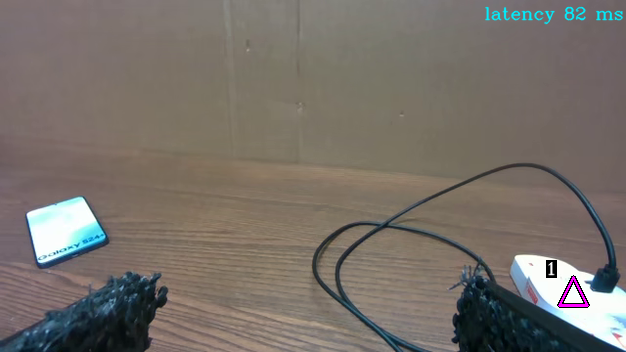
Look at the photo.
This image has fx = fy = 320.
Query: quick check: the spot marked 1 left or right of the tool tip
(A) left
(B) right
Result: B
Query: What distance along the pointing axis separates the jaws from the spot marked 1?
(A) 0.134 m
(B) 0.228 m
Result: A
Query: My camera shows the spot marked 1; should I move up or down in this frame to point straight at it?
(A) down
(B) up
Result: A
